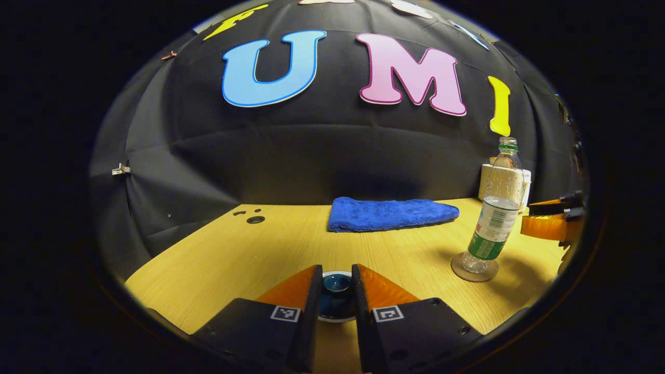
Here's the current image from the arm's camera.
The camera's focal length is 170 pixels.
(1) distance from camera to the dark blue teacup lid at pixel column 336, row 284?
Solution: It's roughly 4.6 inches from the lens.
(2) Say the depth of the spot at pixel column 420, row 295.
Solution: 6.4 inches or so.
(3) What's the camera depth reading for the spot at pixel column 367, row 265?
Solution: The depth is 10.0 inches.
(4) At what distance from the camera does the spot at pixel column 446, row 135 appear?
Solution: Roughly 16.0 inches from the viewpoint.
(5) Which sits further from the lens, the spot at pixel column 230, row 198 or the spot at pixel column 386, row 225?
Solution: I think the spot at pixel column 230, row 198.
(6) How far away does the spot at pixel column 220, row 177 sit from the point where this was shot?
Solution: It's 19.4 inches away.
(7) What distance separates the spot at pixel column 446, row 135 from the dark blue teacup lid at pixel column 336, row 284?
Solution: Around 20.6 inches.
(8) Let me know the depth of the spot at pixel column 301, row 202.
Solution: 22.3 inches, roughly.
